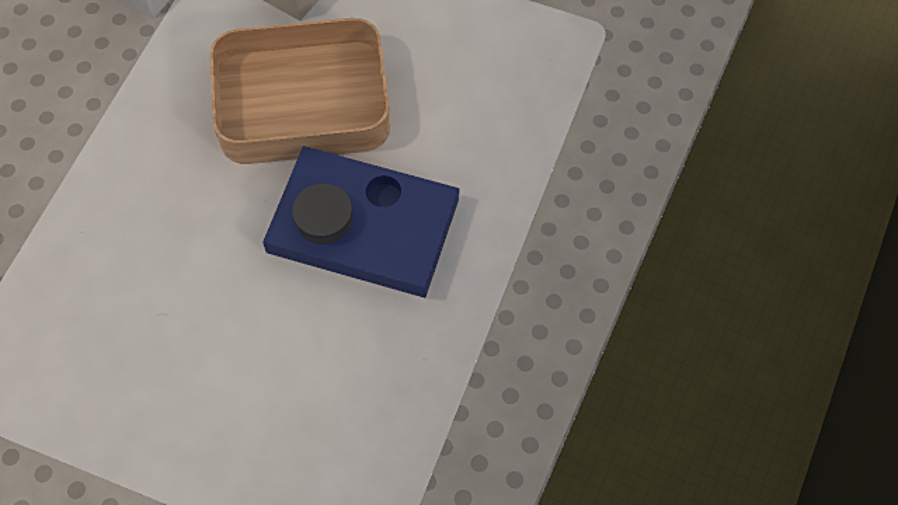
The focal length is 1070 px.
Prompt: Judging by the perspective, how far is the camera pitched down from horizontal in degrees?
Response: 65

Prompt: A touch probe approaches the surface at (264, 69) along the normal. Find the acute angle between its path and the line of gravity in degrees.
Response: 0

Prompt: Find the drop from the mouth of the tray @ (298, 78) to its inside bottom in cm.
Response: 2.8

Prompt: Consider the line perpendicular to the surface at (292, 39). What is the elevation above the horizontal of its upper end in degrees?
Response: 0

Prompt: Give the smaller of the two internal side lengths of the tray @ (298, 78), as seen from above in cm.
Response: 9.6

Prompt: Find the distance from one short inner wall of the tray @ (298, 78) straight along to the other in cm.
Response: 12.3

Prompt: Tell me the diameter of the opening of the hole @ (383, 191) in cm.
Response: 2.5

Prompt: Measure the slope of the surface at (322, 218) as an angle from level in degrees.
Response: 0

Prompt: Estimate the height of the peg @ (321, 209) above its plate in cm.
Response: 1.3

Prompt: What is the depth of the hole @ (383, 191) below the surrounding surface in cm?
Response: 1.2

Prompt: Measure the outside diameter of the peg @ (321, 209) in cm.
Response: 4.0

